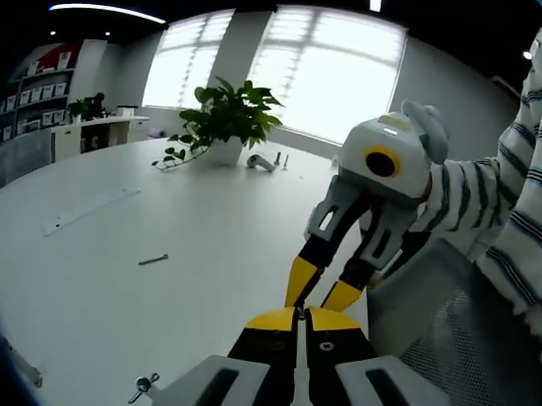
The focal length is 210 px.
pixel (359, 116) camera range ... 2.113 m
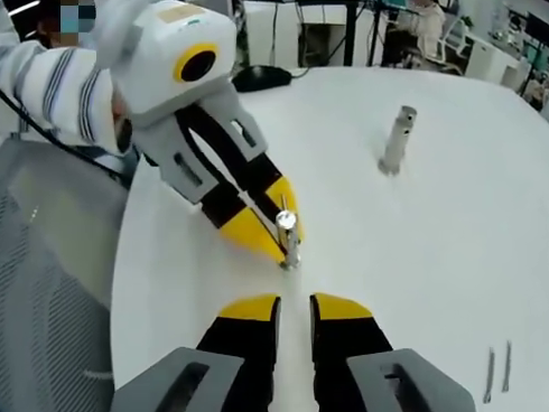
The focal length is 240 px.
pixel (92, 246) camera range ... 0.190 m
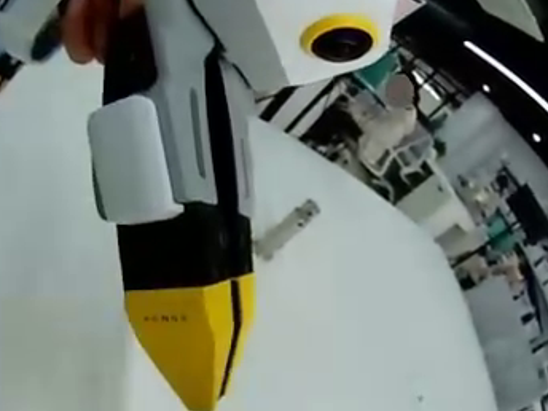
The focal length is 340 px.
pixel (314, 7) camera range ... 0.092 m
